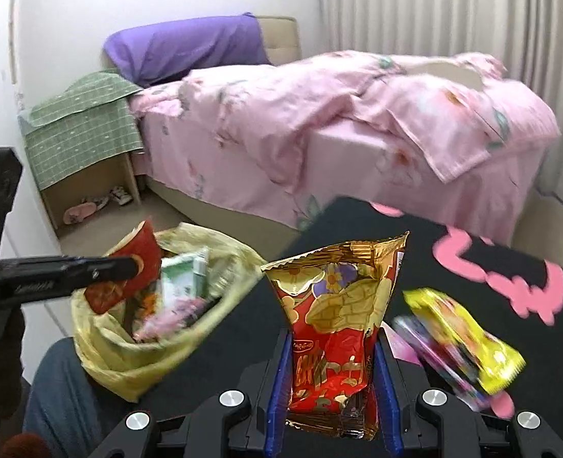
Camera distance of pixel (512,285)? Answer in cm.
Approximately 31.7cm.
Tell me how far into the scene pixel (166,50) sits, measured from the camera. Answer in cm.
It's 170.6cm away.
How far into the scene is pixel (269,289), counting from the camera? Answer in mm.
339mm, roughly.
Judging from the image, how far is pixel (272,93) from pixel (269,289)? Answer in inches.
roughly 19.9in
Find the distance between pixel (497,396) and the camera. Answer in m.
I'd estimate 0.205m.
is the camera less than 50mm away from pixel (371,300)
No.
